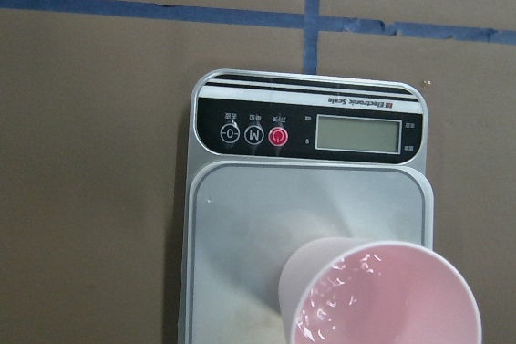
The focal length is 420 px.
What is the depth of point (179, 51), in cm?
28.8
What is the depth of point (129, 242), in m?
0.28
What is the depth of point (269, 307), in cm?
26.5
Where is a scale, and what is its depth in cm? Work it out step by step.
Pixel: (300, 160)
Edges: (186, 223), (432, 236)
Apparent size = √((432 - 186)² + (236 - 223)²) = 246 px
Physical size ≈ 16.6 cm
Distance from the camera = focal length × physical size / apparent size = 420 × 16.6 / 246 = 28.3 cm
